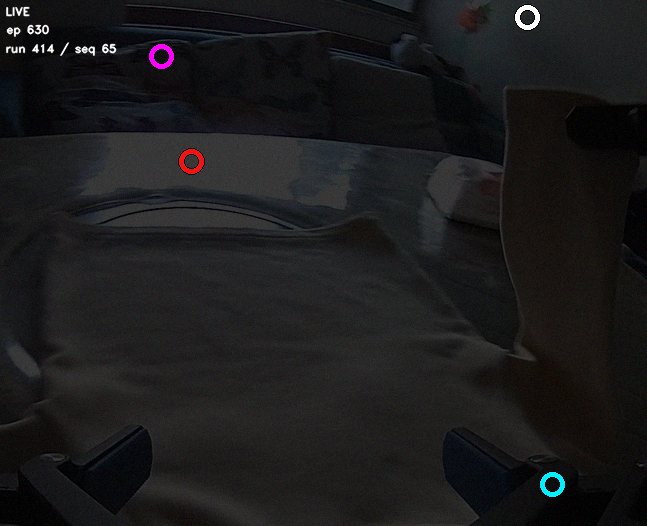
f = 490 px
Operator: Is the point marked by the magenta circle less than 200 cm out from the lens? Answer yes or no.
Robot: yes
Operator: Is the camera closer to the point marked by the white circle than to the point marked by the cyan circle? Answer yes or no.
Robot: no
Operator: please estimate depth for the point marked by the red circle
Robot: 52 cm
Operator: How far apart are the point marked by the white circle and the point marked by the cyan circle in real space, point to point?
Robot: 300 cm
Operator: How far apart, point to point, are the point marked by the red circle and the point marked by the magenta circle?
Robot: 139 cm
